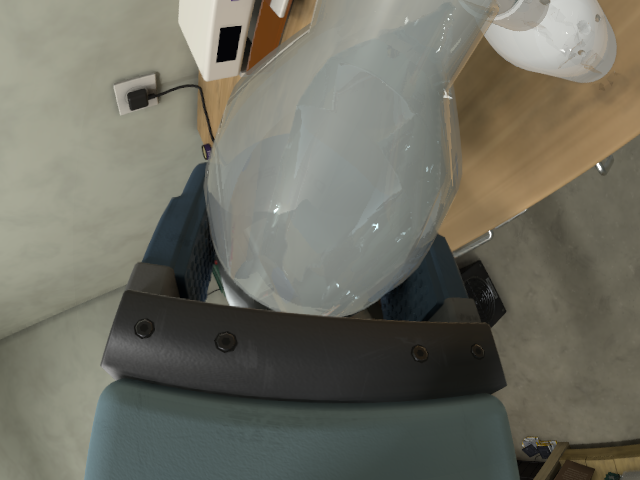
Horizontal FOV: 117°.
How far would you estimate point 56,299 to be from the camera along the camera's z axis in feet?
3.31

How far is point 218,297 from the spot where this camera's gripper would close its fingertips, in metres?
1.43

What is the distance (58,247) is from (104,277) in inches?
15.83

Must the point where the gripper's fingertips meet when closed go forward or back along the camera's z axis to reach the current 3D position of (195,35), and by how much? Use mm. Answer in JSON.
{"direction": "forward", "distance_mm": 115}

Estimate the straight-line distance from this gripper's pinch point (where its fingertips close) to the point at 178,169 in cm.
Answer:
79.6

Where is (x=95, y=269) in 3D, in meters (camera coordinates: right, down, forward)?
(-0.878, 0.115, 1.010)

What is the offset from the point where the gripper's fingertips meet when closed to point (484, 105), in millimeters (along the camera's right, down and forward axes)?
(89, -57, 4)

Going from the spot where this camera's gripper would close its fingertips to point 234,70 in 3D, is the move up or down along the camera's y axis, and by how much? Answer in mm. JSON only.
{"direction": "up", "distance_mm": 155}

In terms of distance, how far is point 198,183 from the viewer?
10.0 centimetres

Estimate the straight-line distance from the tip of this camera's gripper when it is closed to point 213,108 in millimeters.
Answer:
491

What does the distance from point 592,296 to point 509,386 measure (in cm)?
57.5

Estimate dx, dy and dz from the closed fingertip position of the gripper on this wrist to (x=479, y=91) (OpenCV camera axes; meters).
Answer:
(0.087, -0.064, 0.003)

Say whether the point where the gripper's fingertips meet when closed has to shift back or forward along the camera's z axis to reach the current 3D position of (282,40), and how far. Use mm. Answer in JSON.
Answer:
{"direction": "forward", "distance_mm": 130}

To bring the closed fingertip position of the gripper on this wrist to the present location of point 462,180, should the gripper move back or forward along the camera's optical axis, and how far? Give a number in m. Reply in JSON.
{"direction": "forward", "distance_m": 0.035}

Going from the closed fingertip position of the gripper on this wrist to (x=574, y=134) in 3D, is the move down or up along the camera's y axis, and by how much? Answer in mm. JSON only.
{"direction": "up", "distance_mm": 35}

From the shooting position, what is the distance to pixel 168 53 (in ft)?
1.50

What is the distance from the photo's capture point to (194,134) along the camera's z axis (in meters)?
0.71

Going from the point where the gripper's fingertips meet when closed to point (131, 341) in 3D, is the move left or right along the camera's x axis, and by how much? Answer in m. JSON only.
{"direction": "left", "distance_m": 0.033}

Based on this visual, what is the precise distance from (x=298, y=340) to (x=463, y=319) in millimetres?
50

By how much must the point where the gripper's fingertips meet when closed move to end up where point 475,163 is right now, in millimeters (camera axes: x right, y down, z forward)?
(90, -31, 23)
